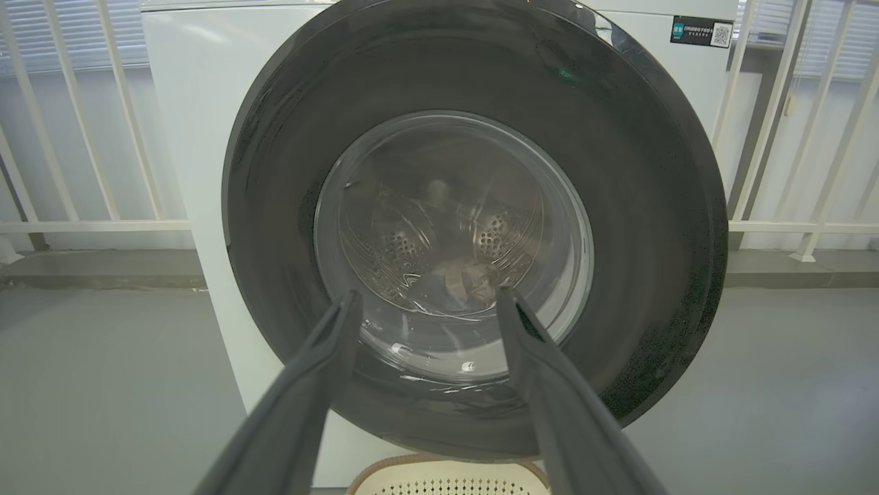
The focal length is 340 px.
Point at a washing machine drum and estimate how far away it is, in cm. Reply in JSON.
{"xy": [382, 160], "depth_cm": 35.8}
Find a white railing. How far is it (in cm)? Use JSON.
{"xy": [804, 229], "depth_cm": 121.2}
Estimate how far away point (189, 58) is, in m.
0.31
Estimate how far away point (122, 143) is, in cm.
92.3
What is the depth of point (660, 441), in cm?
62.4
